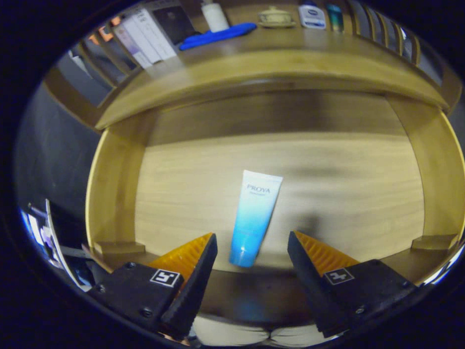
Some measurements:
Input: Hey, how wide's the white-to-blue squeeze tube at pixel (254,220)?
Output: 4.4 cm
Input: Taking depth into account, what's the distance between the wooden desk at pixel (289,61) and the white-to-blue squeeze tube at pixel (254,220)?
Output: 21.1 cm
